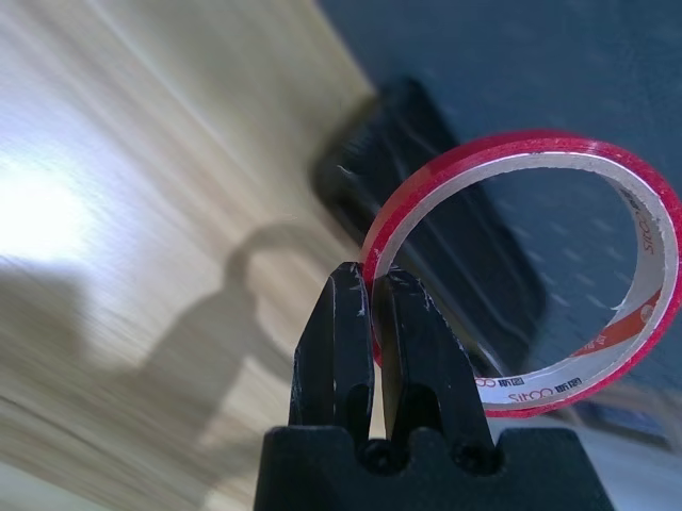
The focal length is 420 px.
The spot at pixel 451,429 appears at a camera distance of 7 centimetres.
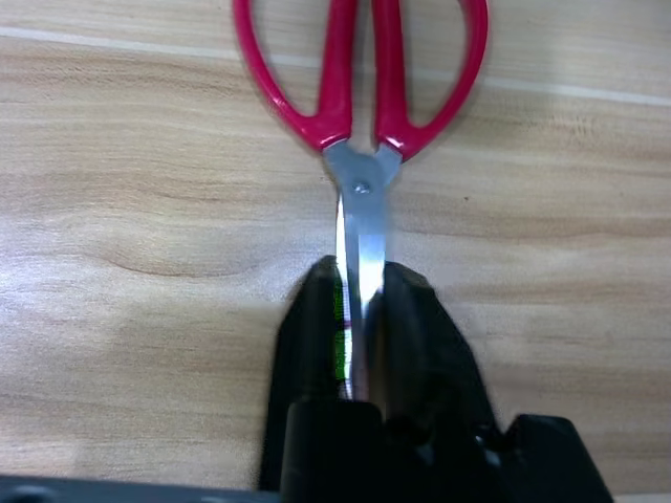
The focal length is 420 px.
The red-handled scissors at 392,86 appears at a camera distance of 13 centimetres.
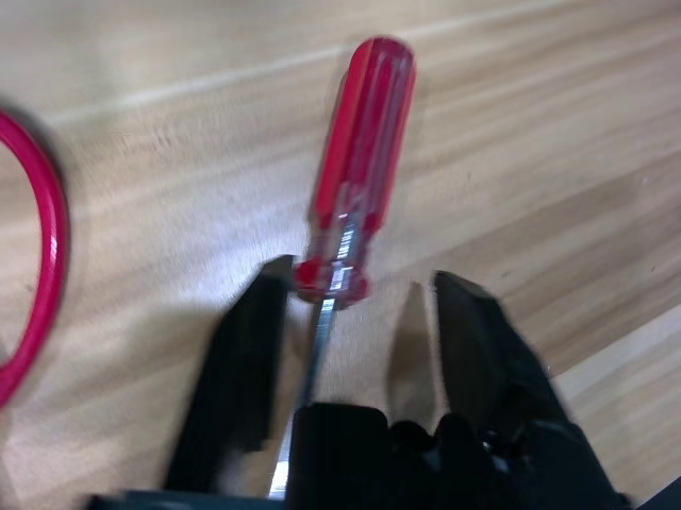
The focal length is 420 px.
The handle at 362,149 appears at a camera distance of 12 centimetres.
